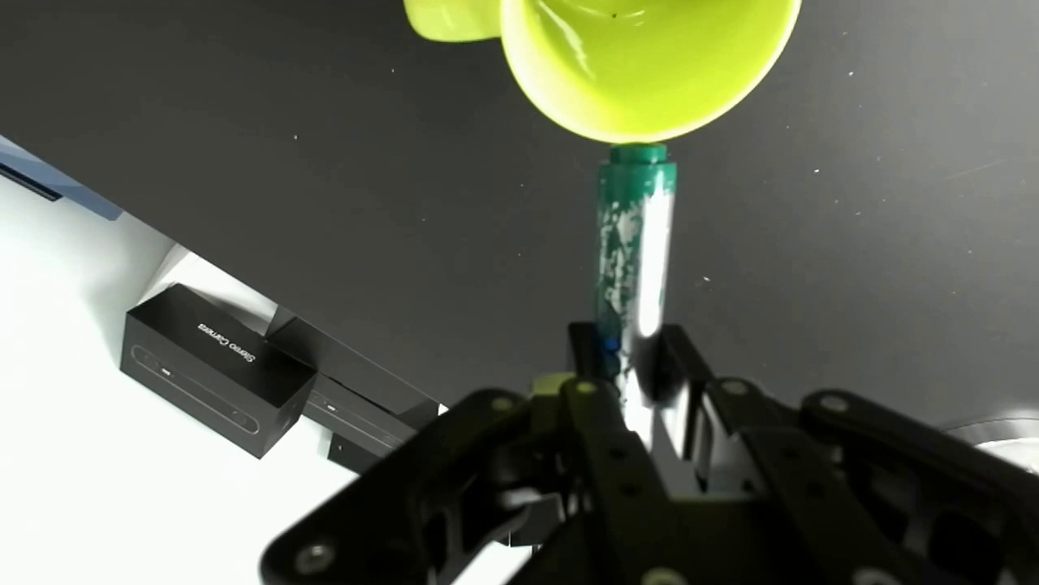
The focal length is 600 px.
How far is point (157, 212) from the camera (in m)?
0.362
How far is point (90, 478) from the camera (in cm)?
65.2
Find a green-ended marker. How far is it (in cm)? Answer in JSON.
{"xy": [636, 173], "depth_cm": 14.5}
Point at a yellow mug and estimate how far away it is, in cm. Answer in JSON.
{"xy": [633, 67], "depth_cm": 23.2}
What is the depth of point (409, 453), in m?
0.104
